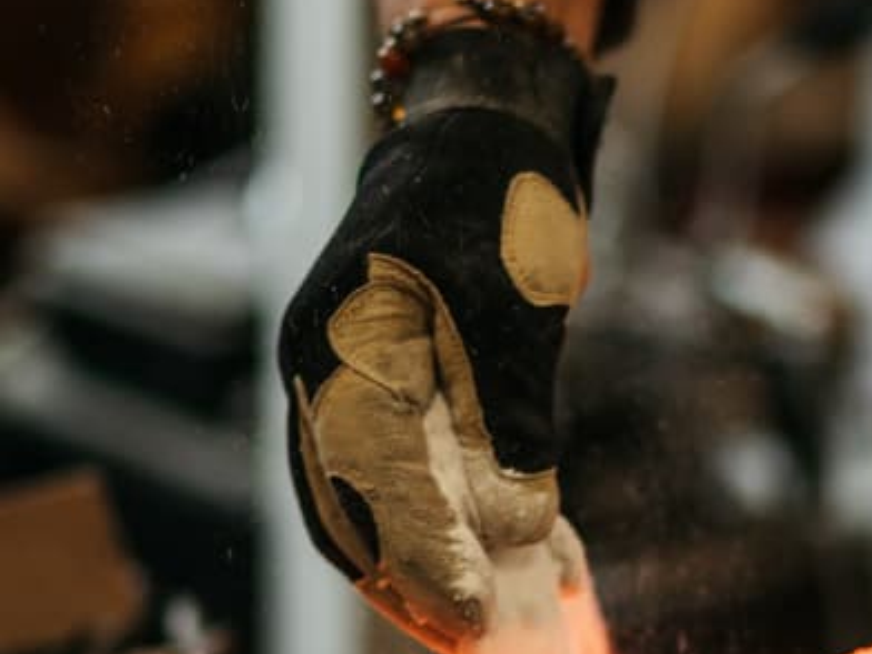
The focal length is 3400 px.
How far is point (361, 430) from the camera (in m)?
1.036
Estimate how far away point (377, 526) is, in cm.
104.1
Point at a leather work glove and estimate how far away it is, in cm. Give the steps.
Pixel: (448, 337)
Endpoints: (408, 626), (497, 30)
Span in the image = √((497 − 408)² + (626 − 30)²) = 603 px
Physical span ≈ 18.6 cm
Depth = focal length × physical span / span in the image = 3400 × 18.6 / 603 = 104.9 cm
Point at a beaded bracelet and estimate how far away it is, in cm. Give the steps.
Pixel: (463, 16)
Endpoints: (372, 72), (541, 3)
Span in the image = √((541 − 372)² + (72 − 3)²) = 183 px
Physical span ≈ 6.0 cm
Depth = focal length × physical span / span in the image = 3400 × 6.0 / 183 = 111.5 cm
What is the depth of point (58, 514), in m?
1.401
